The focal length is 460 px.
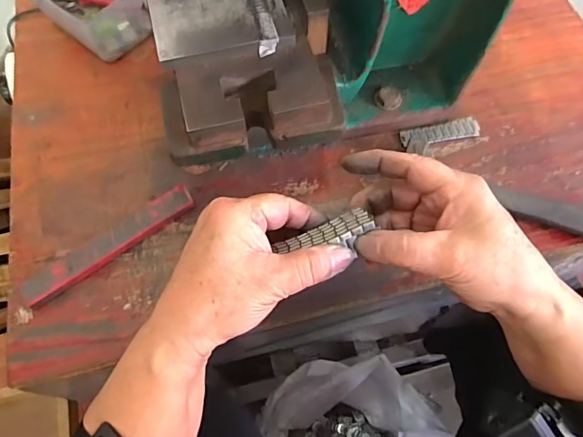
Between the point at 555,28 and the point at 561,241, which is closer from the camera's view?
the point at 561,241

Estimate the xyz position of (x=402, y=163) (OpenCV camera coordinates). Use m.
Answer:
(0.066, -0.033, 0.272)

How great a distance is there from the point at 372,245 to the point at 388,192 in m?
0.044

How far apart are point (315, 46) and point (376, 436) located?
739mm

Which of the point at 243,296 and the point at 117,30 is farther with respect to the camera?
the point at 117,30

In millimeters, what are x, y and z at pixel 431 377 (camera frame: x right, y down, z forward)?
(312, 355, 1019)

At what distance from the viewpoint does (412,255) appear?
0.835 ft

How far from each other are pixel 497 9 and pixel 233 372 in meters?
0.918

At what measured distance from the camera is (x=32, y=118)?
17.68 inches

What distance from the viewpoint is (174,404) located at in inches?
9.56

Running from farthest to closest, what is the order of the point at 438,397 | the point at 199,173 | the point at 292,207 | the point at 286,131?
the point at 438,397
the point at 199,173
the point at 286,131
the point at 292,207

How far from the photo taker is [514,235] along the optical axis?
25.2 centimetres

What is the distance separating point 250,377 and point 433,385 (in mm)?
414

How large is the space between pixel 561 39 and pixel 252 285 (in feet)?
1.470

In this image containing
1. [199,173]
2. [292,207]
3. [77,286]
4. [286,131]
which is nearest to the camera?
[292,207]

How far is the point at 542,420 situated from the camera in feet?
0.897

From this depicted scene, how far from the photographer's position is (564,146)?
1.391 ft

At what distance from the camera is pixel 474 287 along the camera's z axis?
25.2 centimetres

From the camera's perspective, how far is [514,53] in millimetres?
477

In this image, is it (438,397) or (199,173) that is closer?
(199,173)

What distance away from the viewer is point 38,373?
1.141 ft

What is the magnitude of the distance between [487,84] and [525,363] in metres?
0.287

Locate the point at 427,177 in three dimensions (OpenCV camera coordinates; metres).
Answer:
(0.079, -0.024, 0.266)
